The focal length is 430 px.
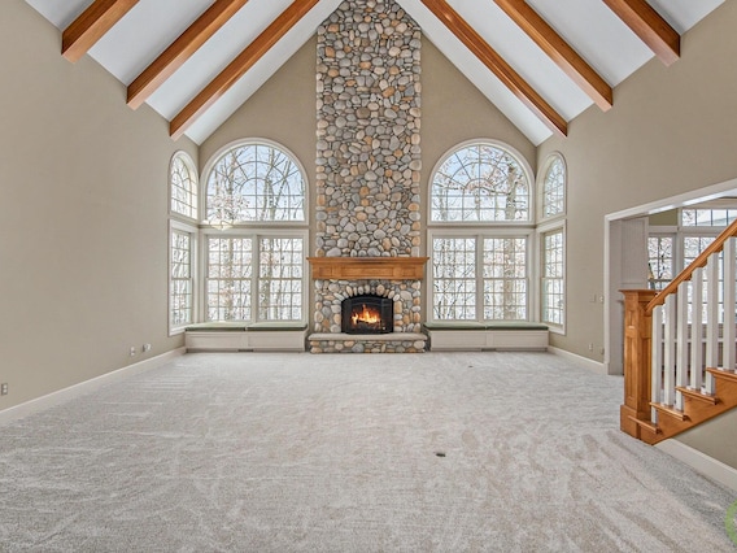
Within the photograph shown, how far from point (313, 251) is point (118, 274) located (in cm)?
341

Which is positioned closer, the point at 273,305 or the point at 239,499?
the point at 239,499

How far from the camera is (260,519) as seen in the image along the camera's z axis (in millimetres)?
2318

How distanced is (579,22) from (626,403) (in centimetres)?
449

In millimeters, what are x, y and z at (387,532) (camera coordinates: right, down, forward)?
(97, 1313, 2206)

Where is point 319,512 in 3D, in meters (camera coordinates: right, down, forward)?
(-0.27, 1.31, 2.40)

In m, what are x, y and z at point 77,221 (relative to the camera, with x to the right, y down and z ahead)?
(-3.22, -0.61, 4.78)

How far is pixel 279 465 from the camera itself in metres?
2.99

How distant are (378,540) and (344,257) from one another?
6.00 m

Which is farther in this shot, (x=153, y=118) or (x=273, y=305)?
(x=273, y=305)

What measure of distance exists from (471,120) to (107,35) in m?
6.00

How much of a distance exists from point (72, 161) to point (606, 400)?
6.33 meters

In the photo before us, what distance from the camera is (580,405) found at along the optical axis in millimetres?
4432

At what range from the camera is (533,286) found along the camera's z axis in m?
8.31

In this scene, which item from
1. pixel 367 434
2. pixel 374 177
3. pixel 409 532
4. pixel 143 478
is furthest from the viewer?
pixel 374 177

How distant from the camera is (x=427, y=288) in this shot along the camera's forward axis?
27.1ft

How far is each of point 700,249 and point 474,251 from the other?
3.56 m

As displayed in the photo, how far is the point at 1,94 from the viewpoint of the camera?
3805 mm

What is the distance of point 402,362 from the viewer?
6762 mm

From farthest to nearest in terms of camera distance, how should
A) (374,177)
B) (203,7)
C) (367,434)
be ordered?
(374,177)
(203,7)
(367,434)

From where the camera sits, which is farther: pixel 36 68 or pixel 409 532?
pixel 36 68

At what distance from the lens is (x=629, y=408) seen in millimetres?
3592

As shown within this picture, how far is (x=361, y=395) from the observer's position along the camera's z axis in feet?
15.8
